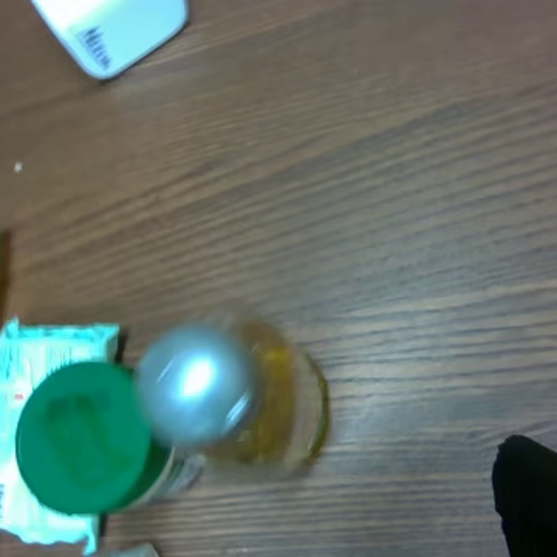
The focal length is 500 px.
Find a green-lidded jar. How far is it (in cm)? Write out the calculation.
Pixel: (95, 464)
Edges: (43, 382), (136, 505)
Size in pixels = √((136 − 43)² + (505 − 382)²) = 154 px
Actual size ≈ 6.9 cm
Distance = focal length × actual size / size in pixels = 500 × 6.9 / 154 = 22.4 cm
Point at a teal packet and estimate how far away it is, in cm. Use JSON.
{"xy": [39, 348], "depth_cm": 29.4}
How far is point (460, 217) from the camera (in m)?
0.289
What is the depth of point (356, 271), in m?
0.294
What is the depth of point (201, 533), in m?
0.272
